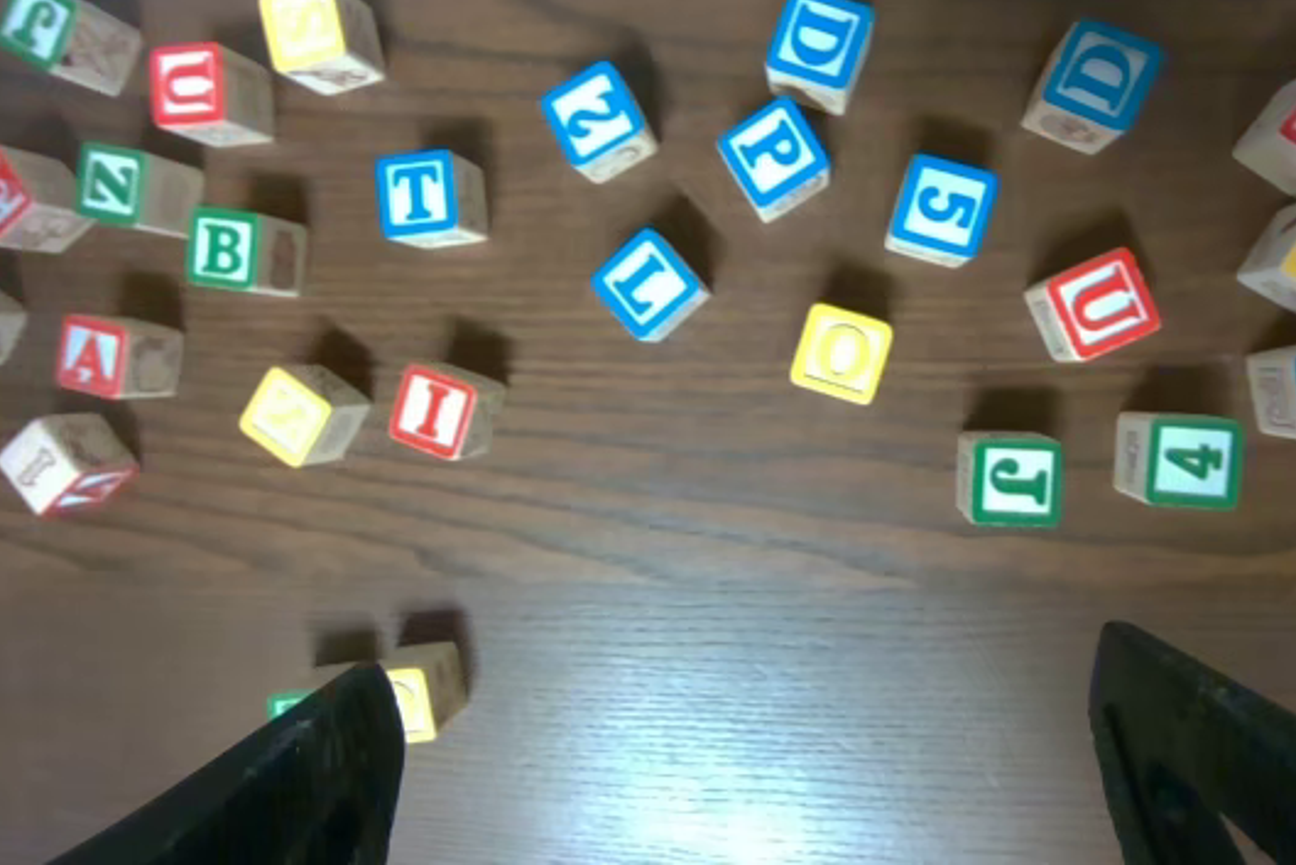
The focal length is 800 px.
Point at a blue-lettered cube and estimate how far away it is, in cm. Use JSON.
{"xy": [425, 180], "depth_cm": 29.7}
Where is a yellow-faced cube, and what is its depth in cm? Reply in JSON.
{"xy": [843, 346], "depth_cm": 28.1}
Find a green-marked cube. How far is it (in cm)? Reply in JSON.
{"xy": [1008, 461], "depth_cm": 27.7}
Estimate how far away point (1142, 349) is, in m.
0.30
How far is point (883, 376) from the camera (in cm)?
31.0
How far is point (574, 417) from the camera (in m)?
0.33
